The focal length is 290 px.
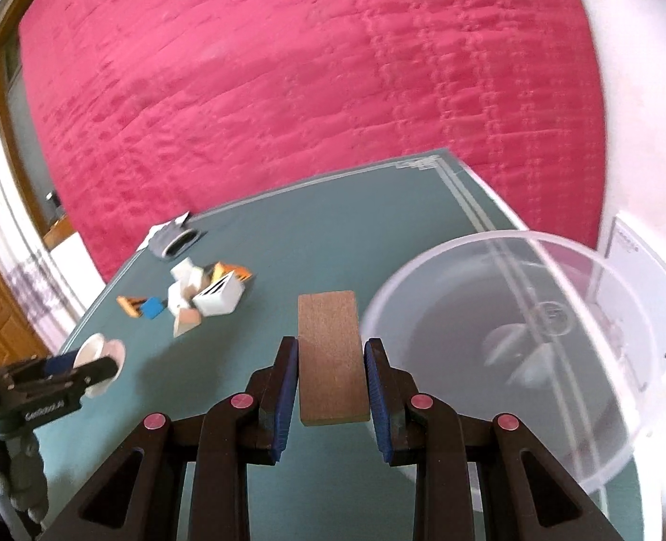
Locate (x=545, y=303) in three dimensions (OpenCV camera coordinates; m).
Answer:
(0.180, 0.028, 0.199)

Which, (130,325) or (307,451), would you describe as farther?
(130,325)

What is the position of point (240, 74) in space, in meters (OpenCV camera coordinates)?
(-0.195, -0.418, 0.499)

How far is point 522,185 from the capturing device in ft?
1.860

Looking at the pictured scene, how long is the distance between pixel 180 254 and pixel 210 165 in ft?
0.817

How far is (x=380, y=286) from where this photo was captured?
28.4 centimetres

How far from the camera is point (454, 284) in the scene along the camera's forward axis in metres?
0.244

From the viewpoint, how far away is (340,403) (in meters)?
0.103

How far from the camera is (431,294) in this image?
240 millimetres

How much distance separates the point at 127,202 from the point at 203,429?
88.1cm

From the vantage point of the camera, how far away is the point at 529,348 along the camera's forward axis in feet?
0.574

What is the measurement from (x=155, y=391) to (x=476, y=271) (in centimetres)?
34.2

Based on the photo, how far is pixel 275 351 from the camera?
10.02 inches

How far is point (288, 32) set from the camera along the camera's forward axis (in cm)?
44.2

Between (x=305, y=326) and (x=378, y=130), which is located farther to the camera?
(x=378, y=130)

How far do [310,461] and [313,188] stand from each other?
1.619ft

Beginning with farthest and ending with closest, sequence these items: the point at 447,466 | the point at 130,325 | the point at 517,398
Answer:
the point at 130,325, the point at 517,398, the point at 447,466

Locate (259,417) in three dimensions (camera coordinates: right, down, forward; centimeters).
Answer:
(-2.0, 4.1, 7.2)

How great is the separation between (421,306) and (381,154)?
1.473 ft

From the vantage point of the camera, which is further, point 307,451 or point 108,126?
point 108,126

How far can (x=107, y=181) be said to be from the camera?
0.655m

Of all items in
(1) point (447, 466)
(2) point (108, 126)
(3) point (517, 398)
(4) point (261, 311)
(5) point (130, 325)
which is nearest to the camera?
(1) point (447, 466)

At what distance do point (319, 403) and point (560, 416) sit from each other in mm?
159
